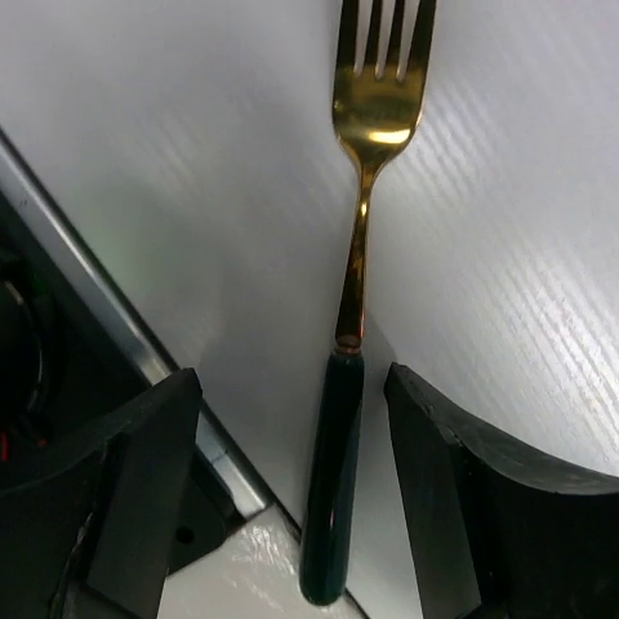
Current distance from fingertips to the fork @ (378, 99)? Approx. 8.0cm
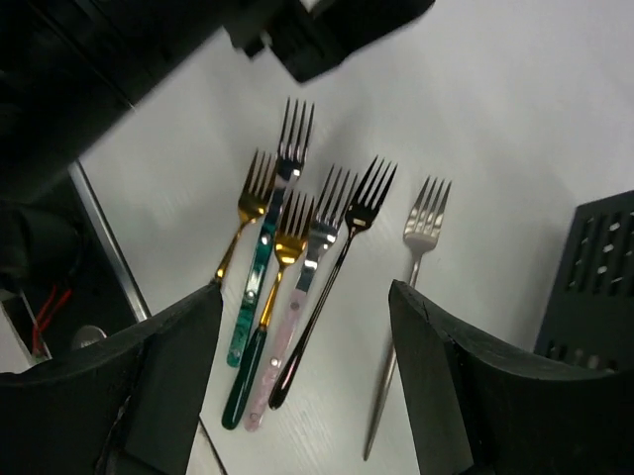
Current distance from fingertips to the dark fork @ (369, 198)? Approx. 17.4cm
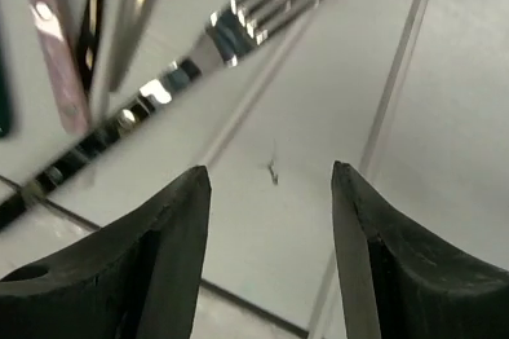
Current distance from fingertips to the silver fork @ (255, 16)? Approx. 10.8cm
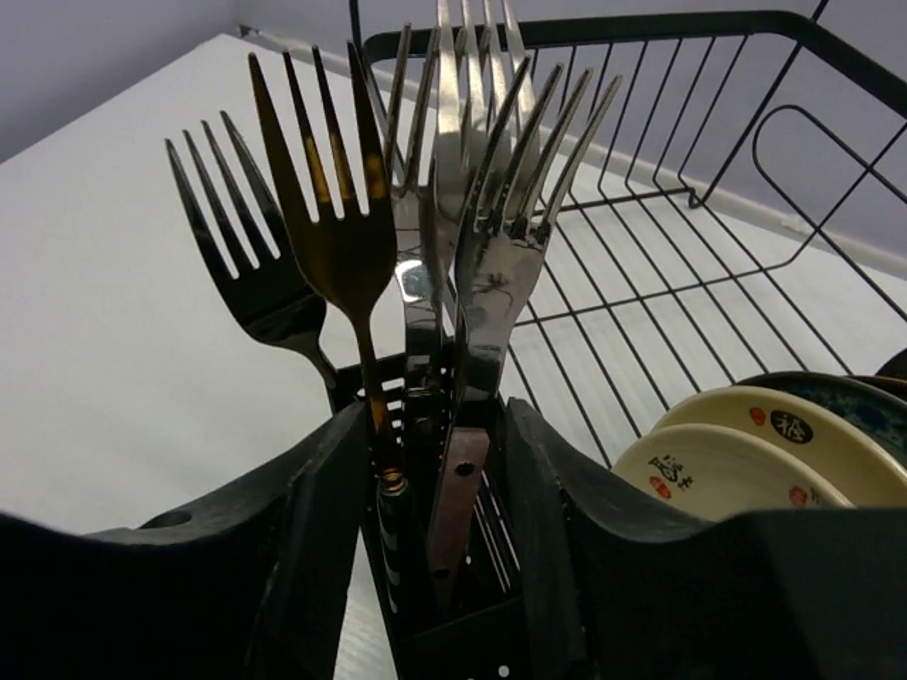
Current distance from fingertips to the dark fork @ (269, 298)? Approx. 5.2cm
